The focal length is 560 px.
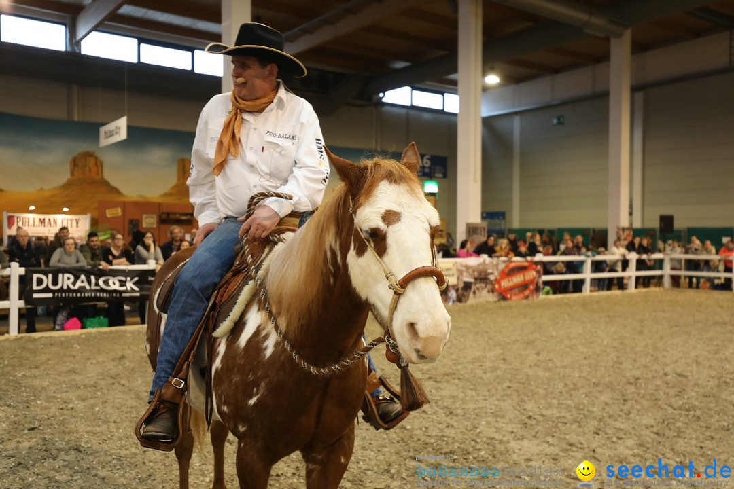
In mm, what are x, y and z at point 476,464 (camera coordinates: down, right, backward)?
(1349, 669, -3424)

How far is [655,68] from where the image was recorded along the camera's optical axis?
19547 millimetres

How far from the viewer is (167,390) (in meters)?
2.17

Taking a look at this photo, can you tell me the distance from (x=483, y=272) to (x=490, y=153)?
1613cm

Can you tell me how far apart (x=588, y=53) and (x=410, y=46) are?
654cm

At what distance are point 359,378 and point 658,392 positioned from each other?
3987 mm

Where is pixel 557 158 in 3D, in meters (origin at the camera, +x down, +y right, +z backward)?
(-3.60, 7.99, -23.39)

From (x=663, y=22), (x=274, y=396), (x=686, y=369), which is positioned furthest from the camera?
(x=663, y=22)

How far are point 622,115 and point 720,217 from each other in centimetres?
592

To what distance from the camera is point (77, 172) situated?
16.3 meters

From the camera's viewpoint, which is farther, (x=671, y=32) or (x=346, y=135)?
(x=346, y=135)

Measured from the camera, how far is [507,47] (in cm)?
1617

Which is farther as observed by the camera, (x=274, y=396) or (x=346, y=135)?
(x=346, y=135)

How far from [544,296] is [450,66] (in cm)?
881

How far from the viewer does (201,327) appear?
87.2 inches

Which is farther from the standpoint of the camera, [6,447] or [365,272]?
[6,447]

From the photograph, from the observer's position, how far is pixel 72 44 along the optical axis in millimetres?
15812

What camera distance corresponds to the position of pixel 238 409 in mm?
1954

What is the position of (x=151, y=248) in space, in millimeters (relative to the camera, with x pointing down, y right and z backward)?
(59, -3421, -8844)

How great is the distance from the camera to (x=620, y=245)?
576 inches

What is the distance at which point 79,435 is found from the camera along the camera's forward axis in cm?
382

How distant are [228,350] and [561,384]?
397 centimetres

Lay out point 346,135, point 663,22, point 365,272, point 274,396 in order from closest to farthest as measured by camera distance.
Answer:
1. point 365,272
2. point 274,396
3. point 663,22
4. point 346,135
